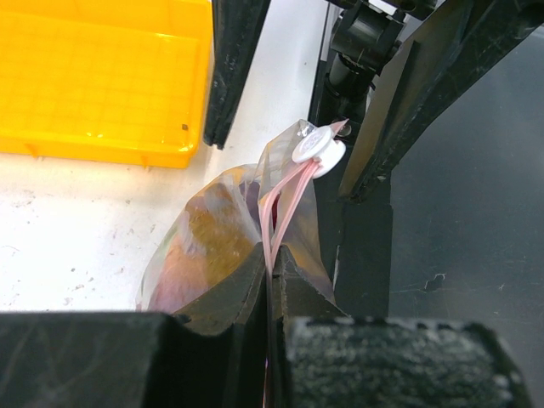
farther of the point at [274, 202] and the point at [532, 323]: the point at [532, 323]
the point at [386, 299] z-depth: 0.437 m
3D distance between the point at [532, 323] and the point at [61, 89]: 0.682 m
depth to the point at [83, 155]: 0.437 m
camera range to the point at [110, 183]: 0.448 m
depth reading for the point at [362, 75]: 0.497 m
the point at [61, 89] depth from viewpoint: 0.486 m
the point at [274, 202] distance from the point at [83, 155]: 0.386 m
